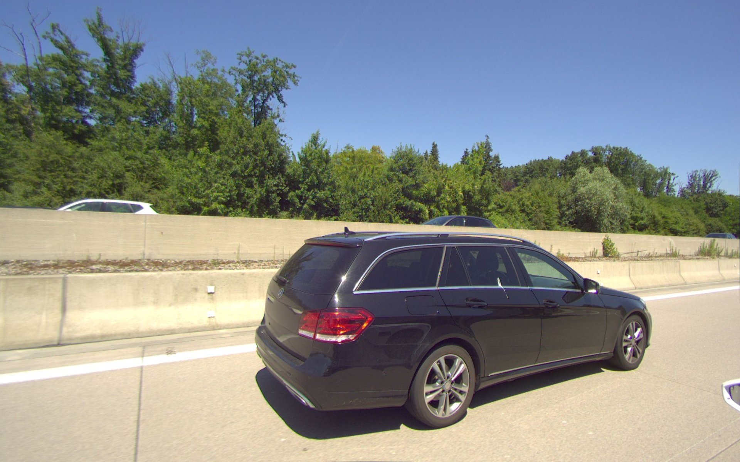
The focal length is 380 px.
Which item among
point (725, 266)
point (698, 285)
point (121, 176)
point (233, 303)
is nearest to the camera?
point (233, 303)

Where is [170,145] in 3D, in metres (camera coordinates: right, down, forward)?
(-35.51, -14.92, 66.58)

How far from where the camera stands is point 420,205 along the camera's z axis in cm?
3629

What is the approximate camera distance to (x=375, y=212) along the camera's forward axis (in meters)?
34.5

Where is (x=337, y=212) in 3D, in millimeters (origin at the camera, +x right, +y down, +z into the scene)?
(-3017, -1773, 32655)

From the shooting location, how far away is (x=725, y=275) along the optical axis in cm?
1586

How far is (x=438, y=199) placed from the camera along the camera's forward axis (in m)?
37.1

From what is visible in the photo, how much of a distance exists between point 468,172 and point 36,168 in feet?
146

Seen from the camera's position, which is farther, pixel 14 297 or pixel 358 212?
pixel 358 212

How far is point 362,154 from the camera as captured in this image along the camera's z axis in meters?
57.1

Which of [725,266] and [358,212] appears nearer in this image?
[725,266]

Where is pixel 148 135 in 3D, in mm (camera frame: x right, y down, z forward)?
(-16790, -7105, 28413)

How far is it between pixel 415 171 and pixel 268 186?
49.3 ft

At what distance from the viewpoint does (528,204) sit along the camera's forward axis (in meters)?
46.0

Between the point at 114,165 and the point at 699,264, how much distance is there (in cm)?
3213

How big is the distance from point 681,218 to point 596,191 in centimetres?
3023

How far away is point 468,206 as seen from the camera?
1785 inches

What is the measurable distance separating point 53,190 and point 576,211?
186 feet

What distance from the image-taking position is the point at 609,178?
51.9m

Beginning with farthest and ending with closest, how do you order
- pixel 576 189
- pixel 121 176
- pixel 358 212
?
pixel 576 189, pixel 358 212, pixel 121 176

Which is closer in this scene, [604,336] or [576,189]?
[604,336]

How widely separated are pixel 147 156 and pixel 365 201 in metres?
17.5

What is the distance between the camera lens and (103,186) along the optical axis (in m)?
25.1
